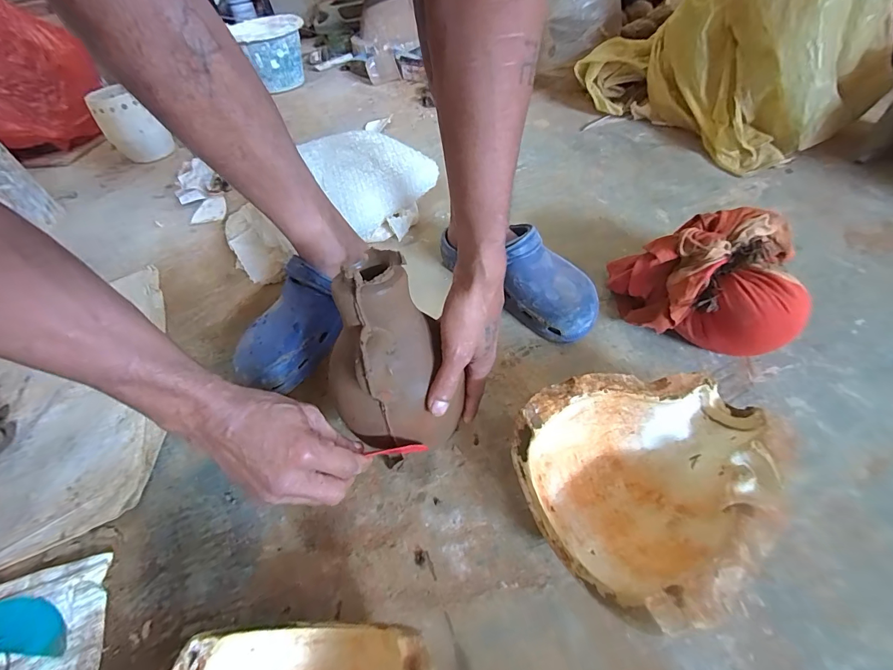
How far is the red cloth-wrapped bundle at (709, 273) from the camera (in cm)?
48.4
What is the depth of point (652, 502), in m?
0.30
